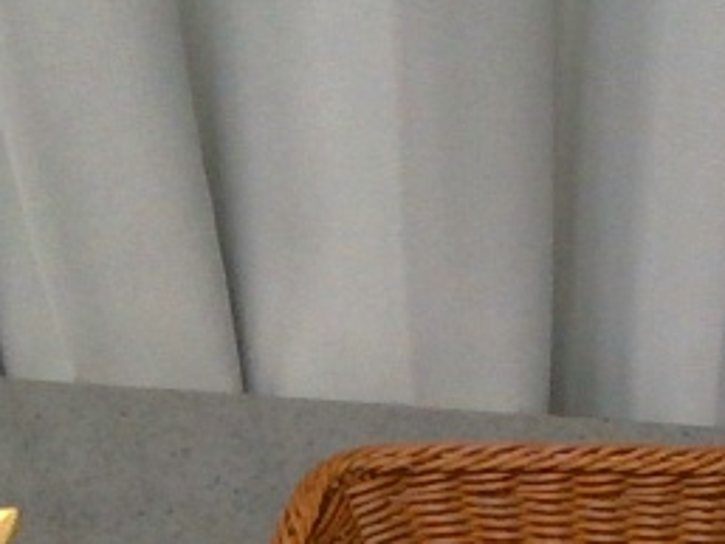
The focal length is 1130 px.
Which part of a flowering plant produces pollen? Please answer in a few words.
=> The anther of the stamen
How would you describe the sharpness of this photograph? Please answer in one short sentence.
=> The photograph is somewhat soft and lacks fine detail.
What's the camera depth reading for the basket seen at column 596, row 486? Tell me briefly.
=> Roughly 444 millimeters from the viewpoint.
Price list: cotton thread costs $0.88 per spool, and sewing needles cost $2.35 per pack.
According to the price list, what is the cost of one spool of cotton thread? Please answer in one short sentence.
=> One spool of cotton thread costs $0.88.
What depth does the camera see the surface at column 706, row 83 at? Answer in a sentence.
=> Its depth is about 508 millimeters.
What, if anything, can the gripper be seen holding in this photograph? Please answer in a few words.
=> Nothing visible
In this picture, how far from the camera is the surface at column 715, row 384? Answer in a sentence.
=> It's 575 millimeters away.
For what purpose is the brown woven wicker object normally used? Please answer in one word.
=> Storage
